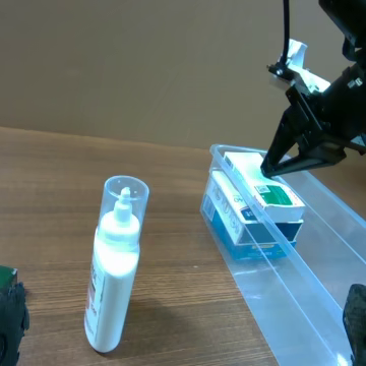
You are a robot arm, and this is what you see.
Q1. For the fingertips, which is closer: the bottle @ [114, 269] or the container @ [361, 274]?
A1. the bottle

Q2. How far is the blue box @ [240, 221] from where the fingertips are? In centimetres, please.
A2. 27.0 cm

